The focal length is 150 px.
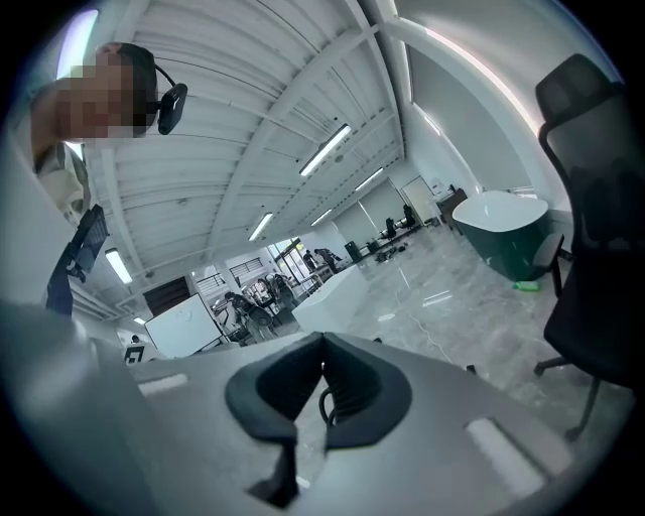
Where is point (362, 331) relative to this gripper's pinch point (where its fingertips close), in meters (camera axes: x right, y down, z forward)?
(0.492, 0.870, 1.670)

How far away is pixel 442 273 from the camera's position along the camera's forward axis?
1761 mm

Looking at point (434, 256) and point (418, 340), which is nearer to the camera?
point (418, 340)

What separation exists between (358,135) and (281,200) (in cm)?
236.6

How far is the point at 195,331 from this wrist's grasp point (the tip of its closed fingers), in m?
3.25

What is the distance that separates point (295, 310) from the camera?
7.840ft

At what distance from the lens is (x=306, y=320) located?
2325mm

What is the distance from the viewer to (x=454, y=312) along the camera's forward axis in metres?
1.07

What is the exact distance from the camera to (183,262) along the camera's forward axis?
3142 mm

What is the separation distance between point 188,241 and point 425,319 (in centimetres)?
436.2

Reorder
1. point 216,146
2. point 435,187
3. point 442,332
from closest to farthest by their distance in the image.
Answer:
point 442,332 → point 216,146 → point 435,187

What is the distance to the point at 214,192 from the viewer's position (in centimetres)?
214.8

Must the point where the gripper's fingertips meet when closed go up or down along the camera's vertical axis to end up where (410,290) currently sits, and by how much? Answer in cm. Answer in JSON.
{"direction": "down", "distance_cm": 41.2}

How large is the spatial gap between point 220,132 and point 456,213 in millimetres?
3039

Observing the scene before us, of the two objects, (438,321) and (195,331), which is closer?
(438,321)

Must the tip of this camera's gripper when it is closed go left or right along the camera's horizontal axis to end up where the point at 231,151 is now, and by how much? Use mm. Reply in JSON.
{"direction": "left", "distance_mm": 1275}

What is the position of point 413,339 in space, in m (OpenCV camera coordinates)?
(0.798, 0.723, 1.143)

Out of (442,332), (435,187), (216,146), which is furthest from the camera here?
(435,187)

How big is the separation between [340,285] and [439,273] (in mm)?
1504

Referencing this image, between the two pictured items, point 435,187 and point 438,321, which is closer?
point 438,321

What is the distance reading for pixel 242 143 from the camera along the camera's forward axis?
65.16 inches

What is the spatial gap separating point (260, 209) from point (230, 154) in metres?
1.86

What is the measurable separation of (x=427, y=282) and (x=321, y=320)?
62.70 inches

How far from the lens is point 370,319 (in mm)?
1923

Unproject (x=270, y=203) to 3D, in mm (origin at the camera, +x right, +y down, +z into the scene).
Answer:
(-1319, -1361, 3545)

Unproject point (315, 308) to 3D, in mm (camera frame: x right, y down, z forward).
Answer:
(-113, 739, 2131)

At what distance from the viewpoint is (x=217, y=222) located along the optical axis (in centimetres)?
272.6
